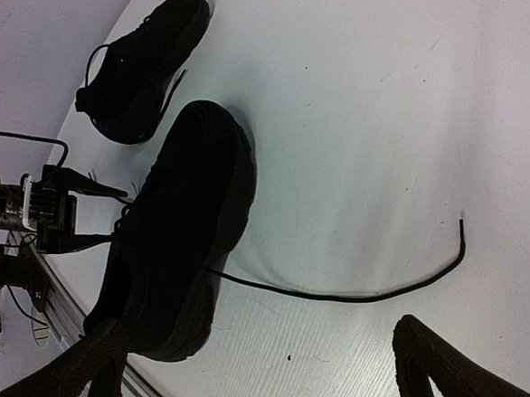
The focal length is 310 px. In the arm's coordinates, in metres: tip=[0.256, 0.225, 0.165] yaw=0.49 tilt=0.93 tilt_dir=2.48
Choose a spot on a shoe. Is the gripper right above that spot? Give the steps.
Shoe: pixel (123, 100)
Going straight down, the gripper lands at: (362, 306)
Error right in the picture: about -0.274 m
Error up in the picture: about 0.258 m
Picture right, in the arm's axes = (cos(yaw), sin(yaw)) = (cos(0.49), sin(0.49)) = (0.882, 0.471)
Picture up, in the arm's axes = (-sin(yaw), cos(yaw)) = (-0.471, 0.882)
Move = error right * picture right + error up * picture up = -0.274 * (0.882, 0.471) + 0.258 * (-0.471, 0.882) = (-0.363, 0.099) m
Goal = tip + move = (0.256, 0.225) + (-0.363, 0.099) = (-0.107, 0.324) m
Distance to move = sqrt((-0.363)^2 + 0.099^2) = 0.376 m
Lined up (within 0.02 m)? 0.376 >= 0.02, so no
